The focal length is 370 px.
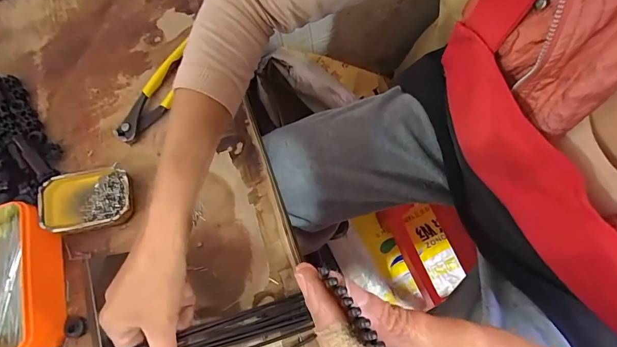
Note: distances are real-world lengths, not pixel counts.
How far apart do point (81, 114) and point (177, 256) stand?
0.27m

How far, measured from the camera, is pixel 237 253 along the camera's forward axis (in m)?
0.37

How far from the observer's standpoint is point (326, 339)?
15.3cm

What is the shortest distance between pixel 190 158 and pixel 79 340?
0.22 metres

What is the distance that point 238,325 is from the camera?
337mm

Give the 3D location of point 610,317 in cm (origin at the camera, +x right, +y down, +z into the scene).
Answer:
(20.5, 9.8, 25.5)

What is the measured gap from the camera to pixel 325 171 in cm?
45.5

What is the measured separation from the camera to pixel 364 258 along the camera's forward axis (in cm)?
103.7

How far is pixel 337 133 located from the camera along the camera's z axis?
46.0cm

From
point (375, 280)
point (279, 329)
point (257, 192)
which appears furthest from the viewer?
point (375, 280)

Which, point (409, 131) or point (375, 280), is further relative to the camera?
point (375, 280)

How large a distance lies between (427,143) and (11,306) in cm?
49.2

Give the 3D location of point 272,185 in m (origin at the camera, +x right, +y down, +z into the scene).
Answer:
(-0.038, 0.012, 0.390)

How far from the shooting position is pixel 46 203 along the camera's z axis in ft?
1.24

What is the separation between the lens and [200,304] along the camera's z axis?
0.36 m

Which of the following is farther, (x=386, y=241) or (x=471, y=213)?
(x=386, y=241)

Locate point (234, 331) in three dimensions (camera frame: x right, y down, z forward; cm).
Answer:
(-6.6, 14.2, 33.5)

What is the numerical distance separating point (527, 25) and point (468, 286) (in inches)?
13.07

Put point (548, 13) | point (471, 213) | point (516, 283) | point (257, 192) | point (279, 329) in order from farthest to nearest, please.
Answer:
point (471, 213), point (516, 283), point (257, 192), point (279, 329), point (548, 13)

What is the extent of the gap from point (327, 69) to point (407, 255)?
0.55 m

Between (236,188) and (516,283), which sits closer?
(236,188)

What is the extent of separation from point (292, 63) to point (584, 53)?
0.76 m

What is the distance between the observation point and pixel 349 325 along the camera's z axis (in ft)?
0.50
